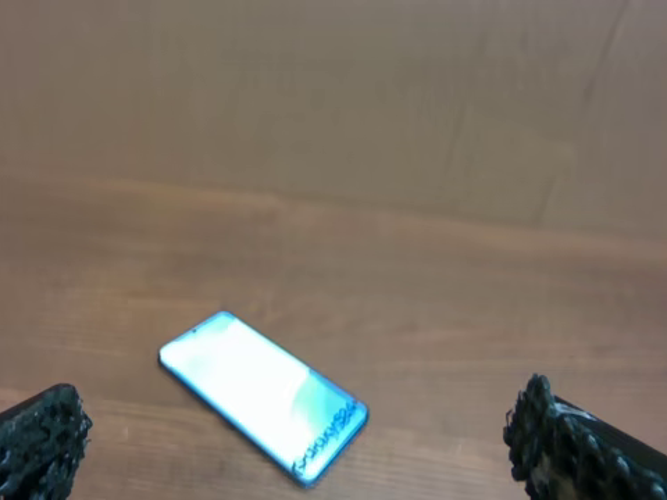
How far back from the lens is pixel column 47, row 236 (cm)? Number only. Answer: 47.6
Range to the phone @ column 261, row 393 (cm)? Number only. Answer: 32.7
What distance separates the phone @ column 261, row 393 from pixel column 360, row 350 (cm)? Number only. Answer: 10.2
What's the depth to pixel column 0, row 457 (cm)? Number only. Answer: 6.7
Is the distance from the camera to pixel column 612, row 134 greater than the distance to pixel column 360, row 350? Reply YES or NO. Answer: YES
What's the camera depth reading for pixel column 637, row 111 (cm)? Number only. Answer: 58.5
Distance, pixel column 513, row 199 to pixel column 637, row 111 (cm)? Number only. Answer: 17.6
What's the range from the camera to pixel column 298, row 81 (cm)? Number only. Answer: 56.8
